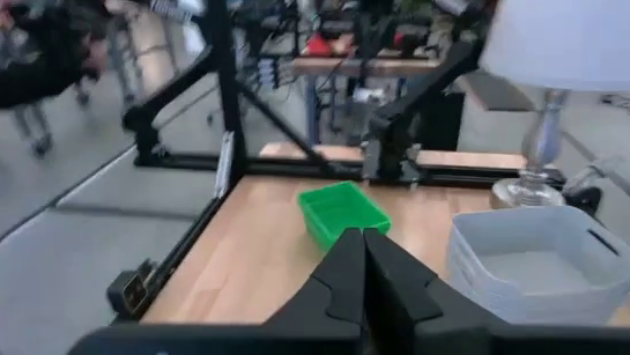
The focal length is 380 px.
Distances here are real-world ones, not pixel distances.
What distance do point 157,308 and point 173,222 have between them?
5.098ft

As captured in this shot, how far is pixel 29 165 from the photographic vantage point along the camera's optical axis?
8.718 feet

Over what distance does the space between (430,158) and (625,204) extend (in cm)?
187.9

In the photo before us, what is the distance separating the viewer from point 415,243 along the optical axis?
662 millimetres

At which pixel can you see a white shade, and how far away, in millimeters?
(584, 27), 497 millimeters

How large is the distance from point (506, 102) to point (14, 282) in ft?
11.839

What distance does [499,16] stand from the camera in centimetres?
58.0

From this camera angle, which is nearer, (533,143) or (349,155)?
(533,143)

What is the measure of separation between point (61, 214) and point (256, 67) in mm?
1391

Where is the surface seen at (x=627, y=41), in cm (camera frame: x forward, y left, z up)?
(48.7, -42.0, 18.3)

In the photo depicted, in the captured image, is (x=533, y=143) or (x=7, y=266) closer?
(x=533, y=143)

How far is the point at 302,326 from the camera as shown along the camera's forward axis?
2.16 inches

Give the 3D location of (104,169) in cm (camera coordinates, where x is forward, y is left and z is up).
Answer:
(260.1, 146.8, 5.6)

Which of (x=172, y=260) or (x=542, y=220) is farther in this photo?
(x=172, y=260)

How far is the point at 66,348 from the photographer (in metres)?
1.326

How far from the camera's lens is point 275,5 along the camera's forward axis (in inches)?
83.15

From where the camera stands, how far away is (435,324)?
55 mm

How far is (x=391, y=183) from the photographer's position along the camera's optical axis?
33.23 inches
